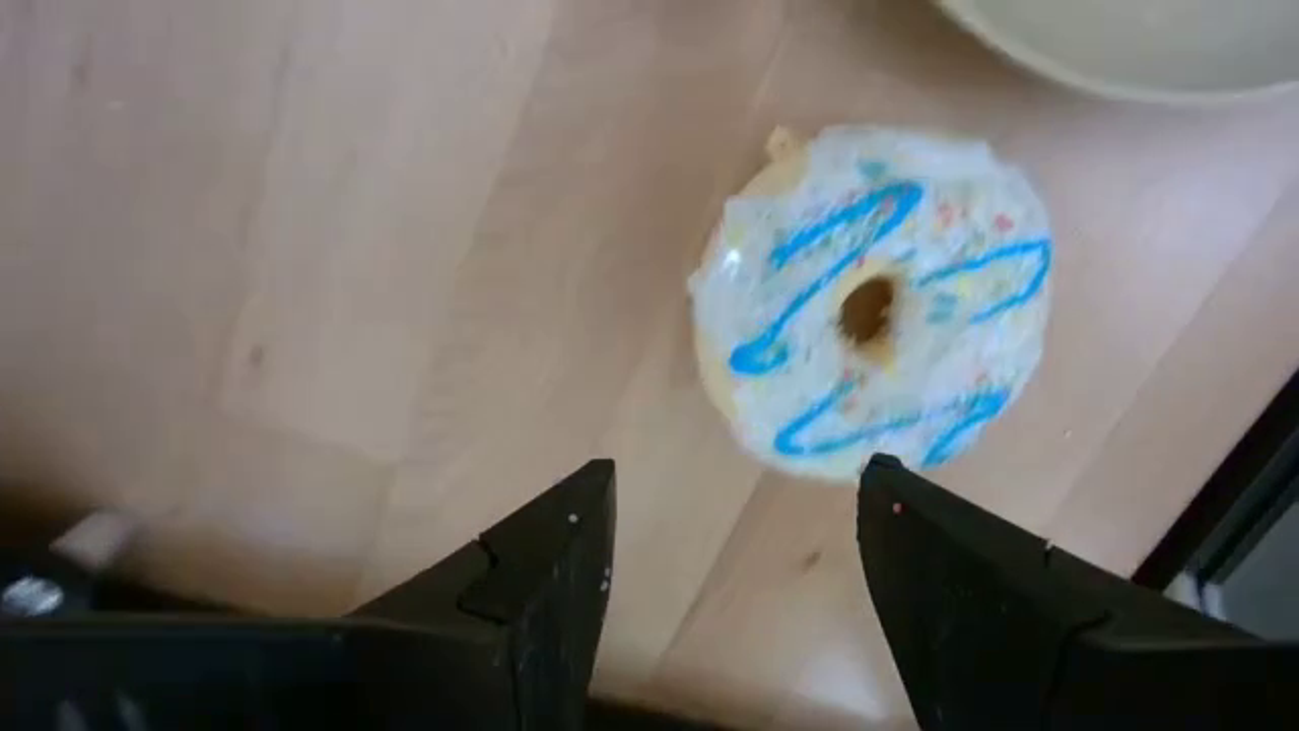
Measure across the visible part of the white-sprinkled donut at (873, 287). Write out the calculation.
True size ≈ 7.6 cm
Edges: (695, 304), (1046, 304)
Size in pixels = 1046 − 695 = 351 px
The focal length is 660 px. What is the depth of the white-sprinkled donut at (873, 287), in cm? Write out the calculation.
Distance = focal length × true size ÷ size in pixels = 660 × 7.6 ÷ 351 = 14.3 cm
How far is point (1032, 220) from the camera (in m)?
0.135
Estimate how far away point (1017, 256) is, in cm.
13.6
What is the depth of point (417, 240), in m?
0.151
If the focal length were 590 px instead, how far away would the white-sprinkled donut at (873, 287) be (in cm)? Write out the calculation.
Distance = focal length × true size ÷ size in pixels = 590 × 7.6 ÷ 351 = 12.8 cm
